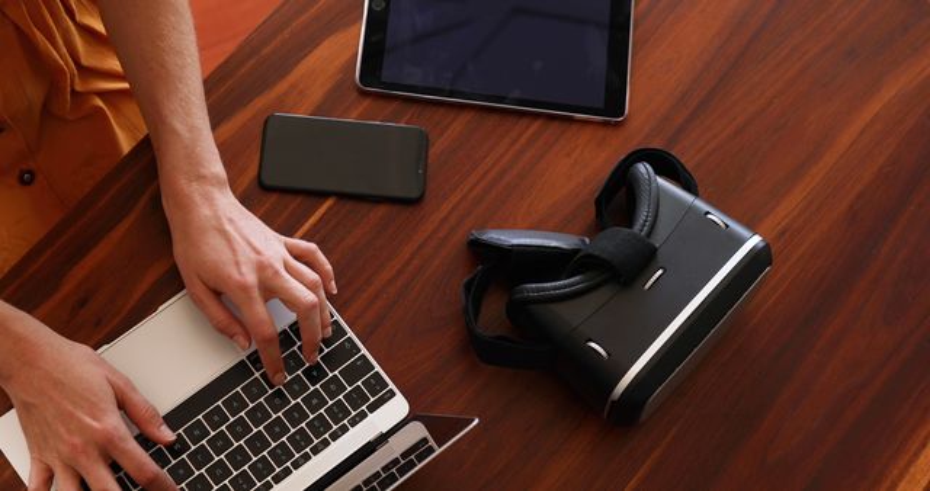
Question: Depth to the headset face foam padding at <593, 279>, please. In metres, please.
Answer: 1.18 m, roughly.

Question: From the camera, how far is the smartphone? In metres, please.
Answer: Approximately 1.27 m.

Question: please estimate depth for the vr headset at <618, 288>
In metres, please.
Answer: Close to 1.18 m.

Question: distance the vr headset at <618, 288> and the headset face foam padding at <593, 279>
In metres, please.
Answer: About 0.02 m apart.

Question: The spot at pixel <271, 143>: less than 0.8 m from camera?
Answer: nope

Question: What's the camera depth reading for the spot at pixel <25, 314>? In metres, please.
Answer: I'd say 1.19 m.

